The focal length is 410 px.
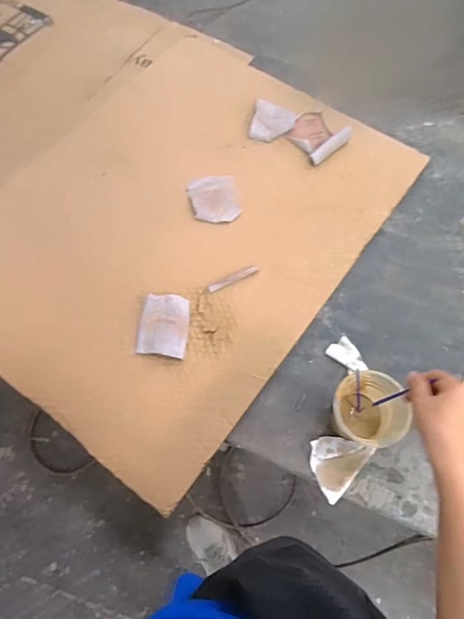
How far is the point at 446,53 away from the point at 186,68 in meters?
1.457

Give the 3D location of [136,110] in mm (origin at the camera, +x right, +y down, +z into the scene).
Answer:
(-236, -492, 1021)

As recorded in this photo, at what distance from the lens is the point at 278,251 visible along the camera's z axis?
2.855ft

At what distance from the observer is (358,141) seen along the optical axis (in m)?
0.963

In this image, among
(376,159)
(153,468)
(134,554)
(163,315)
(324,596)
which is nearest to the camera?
(324,596)

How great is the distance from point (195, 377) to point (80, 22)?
1.031 meters

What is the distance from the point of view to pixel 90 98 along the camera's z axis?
3.406ft

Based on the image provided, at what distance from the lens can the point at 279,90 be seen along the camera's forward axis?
101.5cm

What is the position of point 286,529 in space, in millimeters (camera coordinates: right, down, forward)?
(163, 652, 1223)

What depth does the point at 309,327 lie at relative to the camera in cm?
81.1

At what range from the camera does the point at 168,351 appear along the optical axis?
775 millimetres

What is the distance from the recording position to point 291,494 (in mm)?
1274

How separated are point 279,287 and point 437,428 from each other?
0.439 meters

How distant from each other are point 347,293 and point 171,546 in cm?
92.5

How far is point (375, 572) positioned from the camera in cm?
118.0

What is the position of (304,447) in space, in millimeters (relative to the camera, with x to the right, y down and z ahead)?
(129, 243, 729)

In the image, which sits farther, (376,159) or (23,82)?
(23,82)

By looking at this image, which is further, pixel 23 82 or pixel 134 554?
pixel 134 554

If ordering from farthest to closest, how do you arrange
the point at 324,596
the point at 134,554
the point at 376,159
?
1. the point at 134,554
2. the point at 376,159
3. the point at 324,596

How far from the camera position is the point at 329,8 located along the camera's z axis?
1.989 m

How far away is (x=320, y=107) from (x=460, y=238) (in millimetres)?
454

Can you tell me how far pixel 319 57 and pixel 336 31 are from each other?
13.1cm
